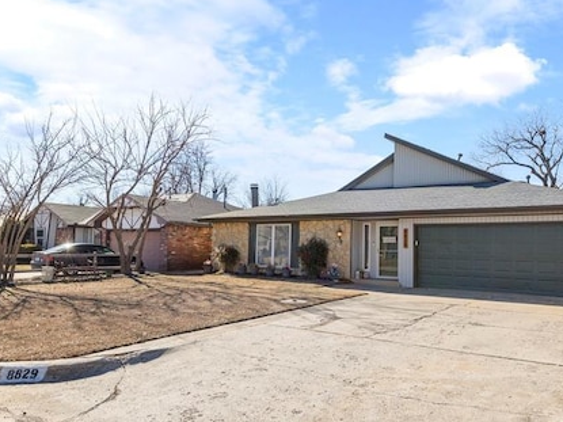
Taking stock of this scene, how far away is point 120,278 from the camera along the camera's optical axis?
1774 cm

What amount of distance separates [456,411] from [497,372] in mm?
1465

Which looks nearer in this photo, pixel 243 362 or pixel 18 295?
pixel 243 362

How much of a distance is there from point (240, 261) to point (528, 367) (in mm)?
14603

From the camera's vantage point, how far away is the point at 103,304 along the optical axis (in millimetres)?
10551

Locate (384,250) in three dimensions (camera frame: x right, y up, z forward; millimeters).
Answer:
(3601, -1383, 15628)

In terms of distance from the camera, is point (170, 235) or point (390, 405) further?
point (170, 235)

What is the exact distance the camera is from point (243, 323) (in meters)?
8.54

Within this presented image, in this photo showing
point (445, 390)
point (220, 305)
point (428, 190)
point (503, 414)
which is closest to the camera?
point (503, 414)

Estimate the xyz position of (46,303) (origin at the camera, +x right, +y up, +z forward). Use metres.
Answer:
(-5.14, -2.06, 10.56)

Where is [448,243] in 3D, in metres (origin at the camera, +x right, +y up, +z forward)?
(5.25, -1.04, 13.96)

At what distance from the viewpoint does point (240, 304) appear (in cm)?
1048

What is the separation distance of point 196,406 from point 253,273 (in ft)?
45.9

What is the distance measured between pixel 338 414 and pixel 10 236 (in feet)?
47.8

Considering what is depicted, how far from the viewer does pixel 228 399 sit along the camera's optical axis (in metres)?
4.67

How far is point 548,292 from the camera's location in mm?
12086

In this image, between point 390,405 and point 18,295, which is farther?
point 18,295

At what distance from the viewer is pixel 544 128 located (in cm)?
3385

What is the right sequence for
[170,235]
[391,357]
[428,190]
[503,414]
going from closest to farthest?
[503,414]
[391,357]
[428,190]
[170,235]

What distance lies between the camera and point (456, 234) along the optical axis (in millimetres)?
13803

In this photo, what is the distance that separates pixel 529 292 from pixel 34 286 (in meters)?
14.6

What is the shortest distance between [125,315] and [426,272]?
9.20 metres

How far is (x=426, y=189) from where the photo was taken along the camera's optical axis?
17.9 m
